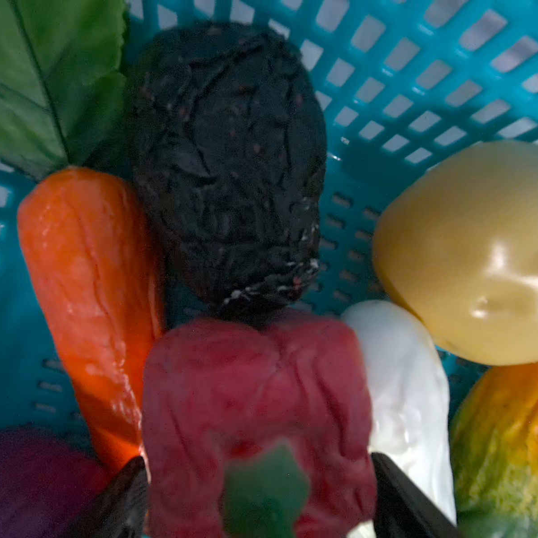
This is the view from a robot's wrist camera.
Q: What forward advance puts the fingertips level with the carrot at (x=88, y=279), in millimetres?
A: 17 millimetres.
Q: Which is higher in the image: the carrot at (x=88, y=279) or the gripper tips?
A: The carrot at (x=88, y=279).
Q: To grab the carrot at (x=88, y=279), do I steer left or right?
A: Left.
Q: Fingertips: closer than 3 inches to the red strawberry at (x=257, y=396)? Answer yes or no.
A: Yes.
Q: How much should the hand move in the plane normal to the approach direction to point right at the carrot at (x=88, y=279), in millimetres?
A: Left by 46 millimetres / up by 53 millimetres.
